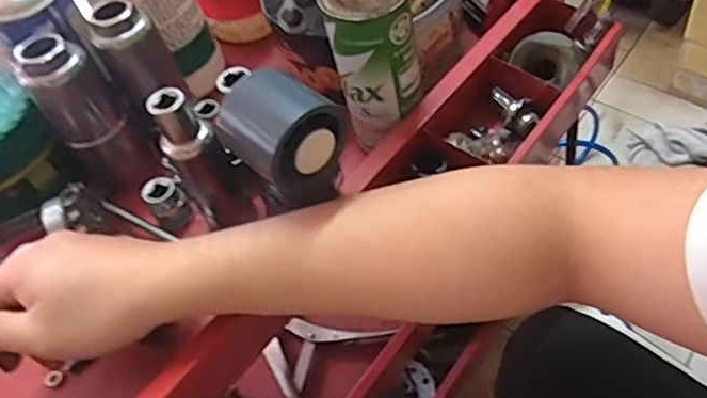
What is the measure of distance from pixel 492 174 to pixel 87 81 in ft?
1.074

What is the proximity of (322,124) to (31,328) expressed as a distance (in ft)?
0.654

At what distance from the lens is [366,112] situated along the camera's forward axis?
1.622 feet

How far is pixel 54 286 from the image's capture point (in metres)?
0.384

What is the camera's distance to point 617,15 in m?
1.578

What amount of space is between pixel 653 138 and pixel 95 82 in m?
1.139

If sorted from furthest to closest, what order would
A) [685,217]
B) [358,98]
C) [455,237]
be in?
[358,98] > [455,237] > [685,217]

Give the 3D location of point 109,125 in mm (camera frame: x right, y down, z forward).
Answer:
(-198, -64, 533)

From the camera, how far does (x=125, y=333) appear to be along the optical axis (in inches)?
15.03

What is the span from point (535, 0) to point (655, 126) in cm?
86.7

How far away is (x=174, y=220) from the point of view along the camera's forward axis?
1.744ft

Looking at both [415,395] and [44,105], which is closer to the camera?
[44,105]

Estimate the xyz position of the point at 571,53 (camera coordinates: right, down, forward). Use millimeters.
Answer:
(193, -128, 507)

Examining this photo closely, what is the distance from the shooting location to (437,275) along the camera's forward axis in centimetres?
35.9

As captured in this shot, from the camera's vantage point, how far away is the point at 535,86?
50.9 cm

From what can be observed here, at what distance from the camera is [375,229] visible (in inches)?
14.16

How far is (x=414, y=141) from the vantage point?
49.2 centimetres

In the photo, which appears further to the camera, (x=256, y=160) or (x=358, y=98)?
(x=358, y=98)

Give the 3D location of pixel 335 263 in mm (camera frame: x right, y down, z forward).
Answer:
(-8, 36, 363)

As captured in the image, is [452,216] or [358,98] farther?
[358,98]

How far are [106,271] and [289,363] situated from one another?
1.341ft

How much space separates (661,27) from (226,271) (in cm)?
157.1

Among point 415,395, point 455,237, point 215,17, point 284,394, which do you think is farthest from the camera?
point 415,395
